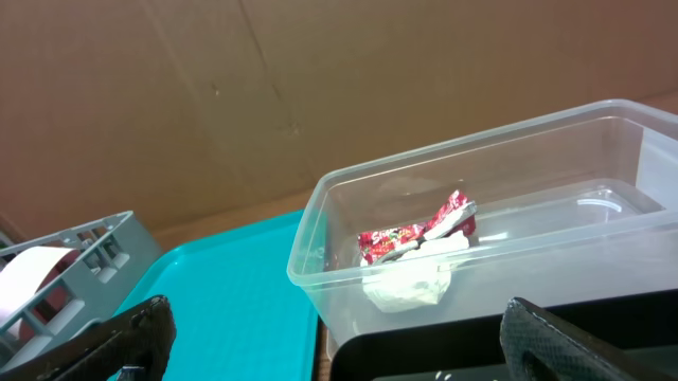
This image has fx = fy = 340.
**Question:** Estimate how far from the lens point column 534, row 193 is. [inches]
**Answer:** 15.3 in.

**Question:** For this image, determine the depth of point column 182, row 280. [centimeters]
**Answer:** I'd estimate 51.0 cm.

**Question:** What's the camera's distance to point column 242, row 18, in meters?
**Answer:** Depth: 0.525 m.

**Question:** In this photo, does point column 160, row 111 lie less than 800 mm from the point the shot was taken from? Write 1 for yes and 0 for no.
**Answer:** 1

